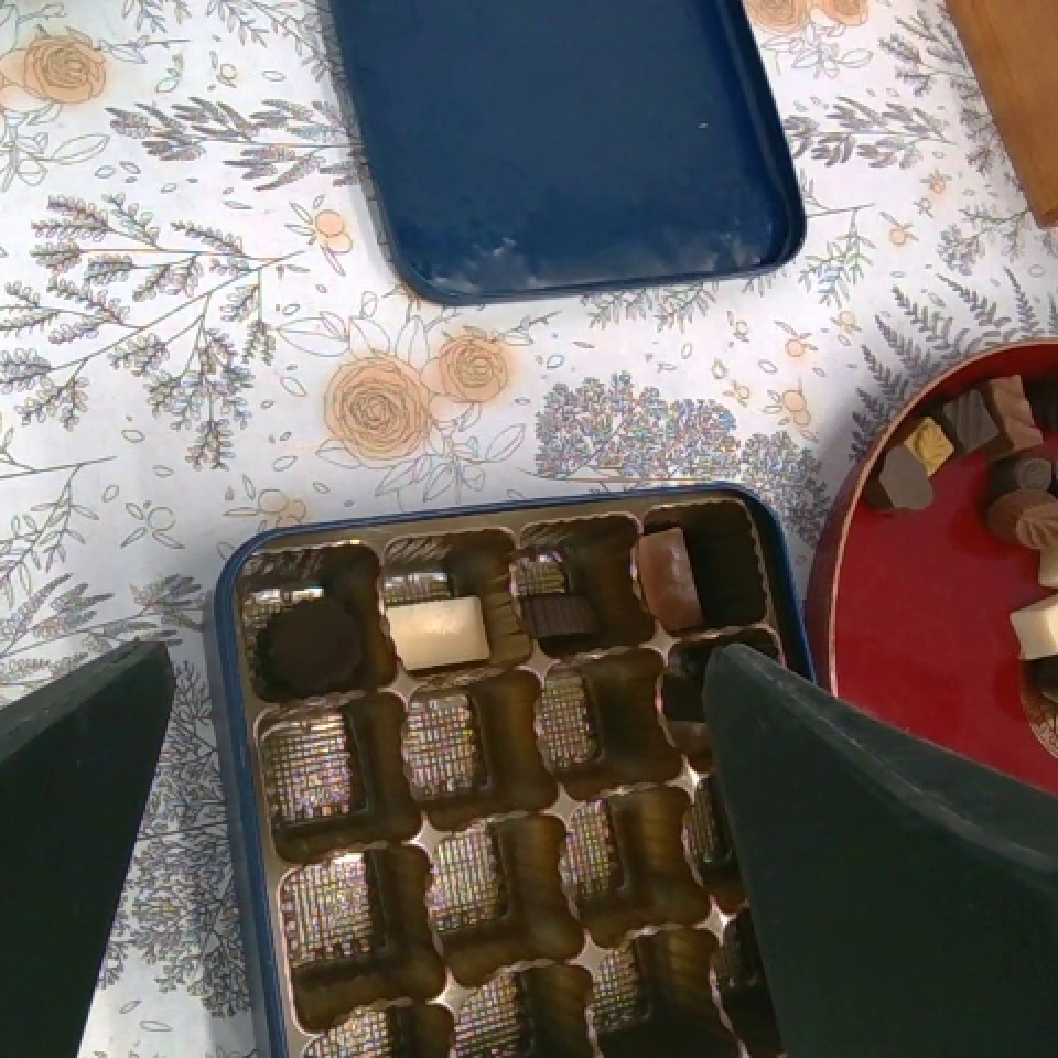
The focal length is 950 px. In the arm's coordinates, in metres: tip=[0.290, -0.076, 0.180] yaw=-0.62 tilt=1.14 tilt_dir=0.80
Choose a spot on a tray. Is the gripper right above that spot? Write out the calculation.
Tray: pixel (567, 120)
Spot straight below the gripper: (298, 713)
Gap right in the image ≈ 0.103 m
Gap up in the image ≈ 0.242 m
Image right, in the arm's axes = (cos(yaw), sin(yaw)) = (cos(-0.62), sin(-0.62)) = (0.814, -0.581)
Image up, in the arm's axes = (-sin(yaw), cos(yaw)) = (0.581, 0.814)
Move = gap right · image right + gap up · image up = 0.103 · (0.814, -0.581) + 0.242 · (0.581, 0.814) = (0.224, 0.137) m
Goal = tip + move = (0.290, -0.076) + (0.224, 0.137) = (0.514, 0.061) m
Length of the move = √(0.224² + 0.137²) = 0.263 m
Lined up (within 0.02 m)? 0.263 ≥ 0.02, so no
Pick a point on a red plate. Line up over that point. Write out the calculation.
Red plate: pixel (918, 583)
Spot straight below the gripper: (298, 713)
Gap right in the image ≈ 0.258 m
Gap up in the image ≈ 0.060 m
Image right, in the arm's axes = (cos(yaw), sin(yaw)) = (cos(-0.62), sin(-0.62)) = (0.814, -0.581)
Image up, in the arm's axes = (-sin(yaw), cos(yaw)) = (0.581, 0.814)
Move = gap right · image right + gap up · image up = 0.258 · (0.814, -0.581) + 0.060 · (0.581, 0.814) = (0.245, -0.101) m
Goal = tip + move = (0.290, -0.076) + (0.245, -0.101) = (0.535, -0.177) m
Length of the move = √(0.245² + (-0.101)²) = 0.265 m
Lined up to begin with (within 0.02 m)? 0.265 ≥ 0.02, so no
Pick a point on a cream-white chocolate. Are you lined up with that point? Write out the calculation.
Cream-white chocolate: pixel (1054, 622)
Spot straight below the gripper: (298, 713)
Gap right in the image ≈ 0.314 m
Gap up in the image ≈ 0.044 m
Image right, in the arm's axes = (cos(yaw), sin(yaw)) = (cos(-0.62), sin(-0.62)) = (0.814, -0.581)
Image up, in the arm's axes = (-sin(yaw), cos(yaw)) = (0.581, 0.814)
Move = gap right · image right + gap up · image up = 0.314 · (0.814, -0.581) + 0.044 · (0.581, 0.814) = (0.281, -0.147) m
Goal = tip + move = (0.290, -0.076) + (0.281, -0.147) = (0.571, -0.223) m
Length of the move = √(0.281² + (-0.147)²) = 0.317 m
Lined up (within 0.02 m)? 0.317 ≥ 0.02, so no
